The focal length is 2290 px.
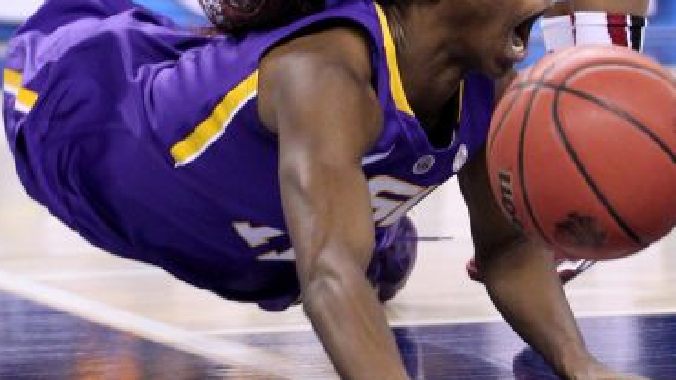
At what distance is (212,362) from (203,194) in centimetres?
41

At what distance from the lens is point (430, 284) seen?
16.6ft

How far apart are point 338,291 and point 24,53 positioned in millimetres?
1395

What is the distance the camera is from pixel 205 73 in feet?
12.0

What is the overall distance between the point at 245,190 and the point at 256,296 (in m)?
0.47

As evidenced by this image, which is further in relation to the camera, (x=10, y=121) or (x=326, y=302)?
(x=10, y=121)

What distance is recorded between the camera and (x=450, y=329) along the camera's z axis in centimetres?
441

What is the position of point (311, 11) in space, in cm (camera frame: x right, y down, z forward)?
(-4, -27, 352)

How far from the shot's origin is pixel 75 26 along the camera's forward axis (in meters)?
4.29

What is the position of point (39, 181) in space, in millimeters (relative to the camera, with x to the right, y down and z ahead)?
(-553, -15, 4259)

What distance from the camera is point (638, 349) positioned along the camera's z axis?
4.08 metres

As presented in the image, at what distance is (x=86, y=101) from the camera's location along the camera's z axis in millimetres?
4057

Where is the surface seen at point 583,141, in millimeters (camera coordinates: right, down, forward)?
(346, -68, 3224)

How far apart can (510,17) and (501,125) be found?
16 cm

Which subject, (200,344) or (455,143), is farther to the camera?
(200,344)

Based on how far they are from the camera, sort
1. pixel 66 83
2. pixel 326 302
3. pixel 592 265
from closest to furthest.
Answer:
1. pixel 326 302
2. pixel 66 83
3. pixel 592 265

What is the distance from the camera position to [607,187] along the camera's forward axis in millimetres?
3218

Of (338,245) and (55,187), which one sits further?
(55,187)

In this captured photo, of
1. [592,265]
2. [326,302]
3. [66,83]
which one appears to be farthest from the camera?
[592,265]

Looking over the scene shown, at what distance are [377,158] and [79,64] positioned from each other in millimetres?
850

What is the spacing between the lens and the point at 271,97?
341 cm

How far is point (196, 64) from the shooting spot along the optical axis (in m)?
3.72

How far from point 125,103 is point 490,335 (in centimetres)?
85
